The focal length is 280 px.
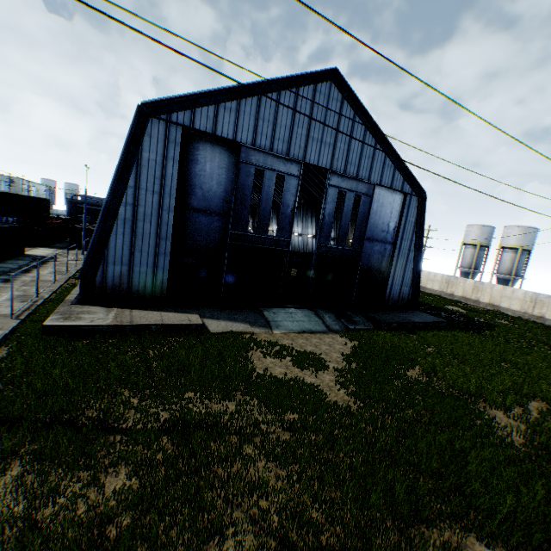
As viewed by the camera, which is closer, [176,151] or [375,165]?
[176,151]

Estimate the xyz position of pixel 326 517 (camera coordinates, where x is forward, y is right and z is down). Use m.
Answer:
(6.02, 1.12, 5.30)

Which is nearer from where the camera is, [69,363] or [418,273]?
[69,363]

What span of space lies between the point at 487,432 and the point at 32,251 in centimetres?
4060

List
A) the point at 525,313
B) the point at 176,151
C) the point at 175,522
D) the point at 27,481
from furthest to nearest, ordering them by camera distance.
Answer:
the point at 525,313 → the point at 176,151 → the point at 27,481 → the point at 175,522

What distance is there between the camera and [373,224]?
23.2 meters

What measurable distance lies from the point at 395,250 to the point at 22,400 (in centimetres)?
2559

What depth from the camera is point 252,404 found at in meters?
9.73

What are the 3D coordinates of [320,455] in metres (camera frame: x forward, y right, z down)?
(7.57, 1.24, 4.95)

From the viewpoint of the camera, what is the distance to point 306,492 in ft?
21.8

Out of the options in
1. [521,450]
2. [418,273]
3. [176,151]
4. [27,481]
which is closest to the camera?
[27,481]

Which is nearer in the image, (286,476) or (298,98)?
(286,476)

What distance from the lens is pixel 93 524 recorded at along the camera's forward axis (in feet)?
16.1

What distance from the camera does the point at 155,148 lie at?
50.4ft

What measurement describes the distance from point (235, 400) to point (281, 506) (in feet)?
13.5

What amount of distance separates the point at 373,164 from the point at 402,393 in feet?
56.7

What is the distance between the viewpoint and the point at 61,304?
14609mm

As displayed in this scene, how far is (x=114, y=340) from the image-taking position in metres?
12.1

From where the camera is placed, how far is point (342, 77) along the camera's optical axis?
19.0 meters

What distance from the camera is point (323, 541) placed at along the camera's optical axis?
563 centimetres

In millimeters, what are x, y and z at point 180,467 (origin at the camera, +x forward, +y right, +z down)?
(6473, -2235, 4501)

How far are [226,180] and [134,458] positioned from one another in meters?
15.4

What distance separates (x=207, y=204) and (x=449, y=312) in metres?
30.6
